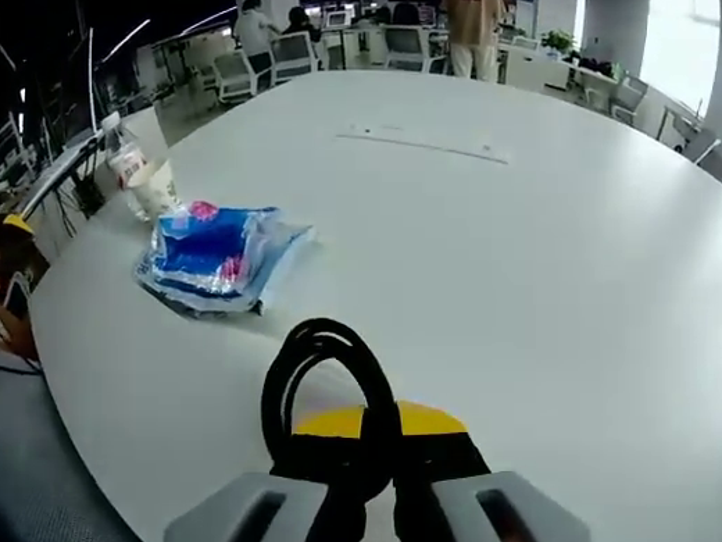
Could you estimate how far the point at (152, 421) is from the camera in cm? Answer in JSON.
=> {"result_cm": 17.0}
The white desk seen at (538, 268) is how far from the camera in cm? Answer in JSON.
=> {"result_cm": 23.8}
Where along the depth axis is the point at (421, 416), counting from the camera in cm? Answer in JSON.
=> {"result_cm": 9.1}
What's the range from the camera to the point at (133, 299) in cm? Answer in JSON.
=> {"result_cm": 25.9}
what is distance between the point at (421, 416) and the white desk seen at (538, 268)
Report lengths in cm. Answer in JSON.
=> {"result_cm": 21.2}
